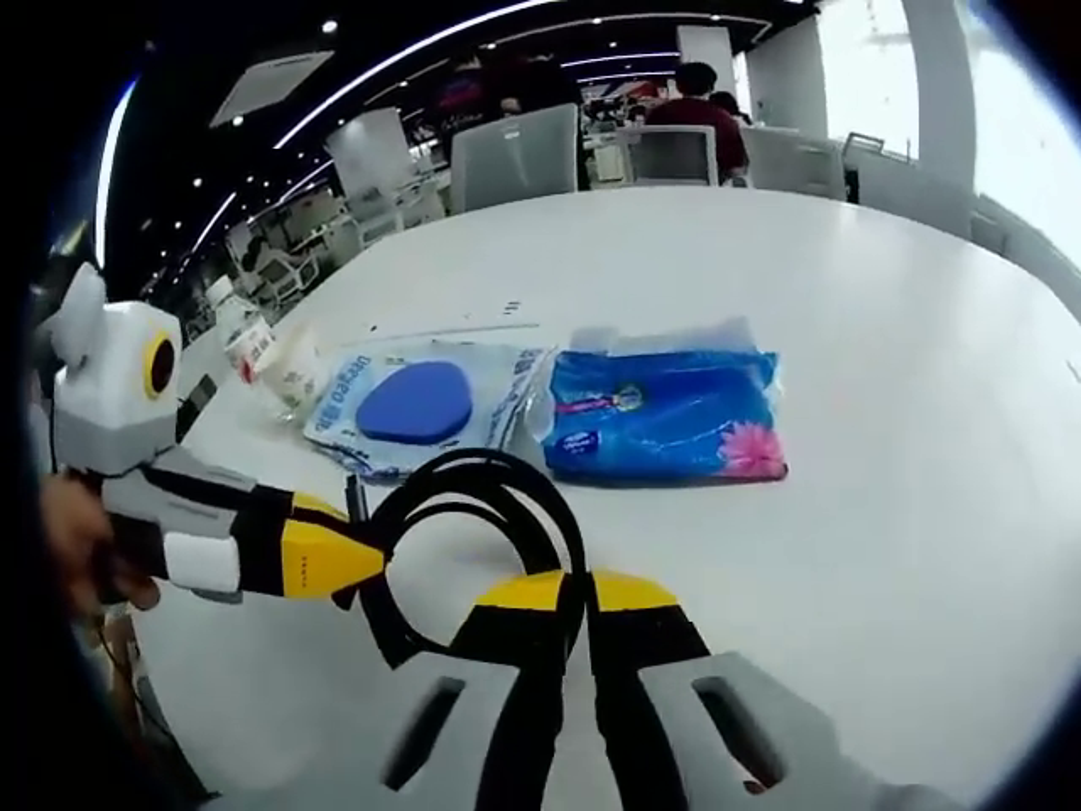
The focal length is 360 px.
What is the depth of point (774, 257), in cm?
36.6
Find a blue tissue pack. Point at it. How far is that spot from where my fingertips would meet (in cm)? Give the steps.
Where the fingertips would meet: pixel (600, 557), depth ≈ 12.8 cm
Blue tissue pack: pixel (666, 414), depth ≈ 18.4 cm
Forward = object depth − fingertip depth = 18.4 − 12.8 = 5.6 cm
Right of the fingertips ≈ 3.9 cm
Down from the fingertips ≈ -5.4 cm
Distance = √(forward² + right² + down²) = √(5.6² + 3.9² + (-5.4)²) = 8.7 cm
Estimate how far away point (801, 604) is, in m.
0.126
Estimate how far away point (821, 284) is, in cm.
31.1
